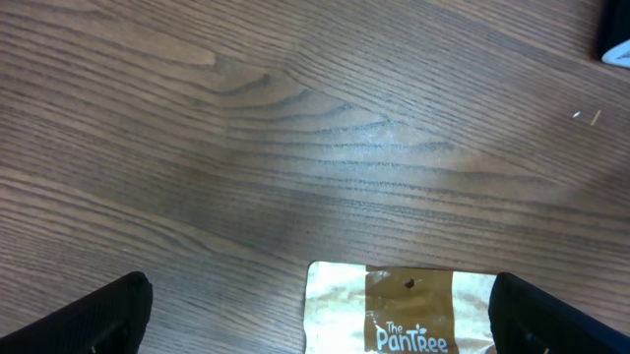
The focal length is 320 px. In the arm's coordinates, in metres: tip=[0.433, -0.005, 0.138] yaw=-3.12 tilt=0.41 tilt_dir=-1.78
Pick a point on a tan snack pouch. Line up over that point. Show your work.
Tan snack pouch: pixel (381, 309)
Spot straight below the gripper: (296, 211)
Offset right in the picture ~ 0.067 m
Offset up in the picture ~ -0.079 m
Picture right, in the arm's axes = (cos(yaw), sin(yaw)) = (cos(-3.12), sin(-3.12)) = (-1.000, -0.022)
Picture up, in the arm's axes = (-sin(yaw), cos(yaw)) = (0.022, -1.000)
Move = offset right * picture right + offset up * picture up = 0.067 * (-1.000, -0.022) + (-0.079) * (0.022, -1.000) = (-0.069, 0.078) m
New position = tip + move = (0.433, -0.005) + (-0.069, 0.078) = (0.364, 0.073) m
Distance to move = sqrt((-0.069)**2 + 0.078**2) = 0.104 m
Lined up already (within 0.02 m)? 0.104 >= 0.02, so no
